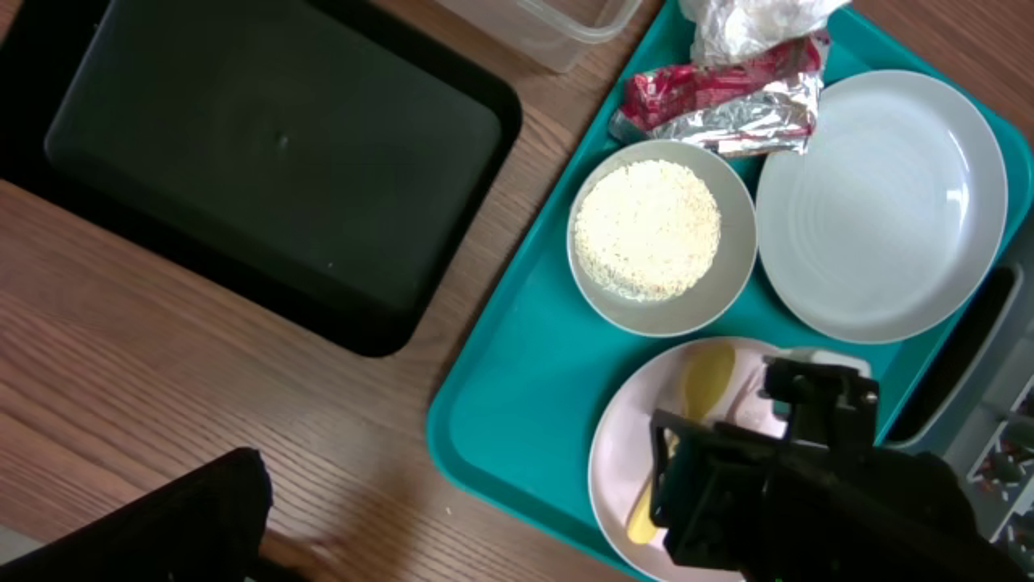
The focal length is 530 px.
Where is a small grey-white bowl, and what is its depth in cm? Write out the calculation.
Pixel: (669, 317)
Endpoints: (662, 141), (662, 337)
Apparent size = 337 - 141 = 196 px
Real size: about 12.5 cm
Depth = focal length * real size / apparent size = 530 * 12.5 / 196 = 33.8 cm
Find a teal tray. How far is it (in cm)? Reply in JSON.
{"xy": [546, 361], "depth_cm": 37.0}
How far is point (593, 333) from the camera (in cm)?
37.0
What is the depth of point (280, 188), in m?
0.343
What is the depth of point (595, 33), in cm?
25.6
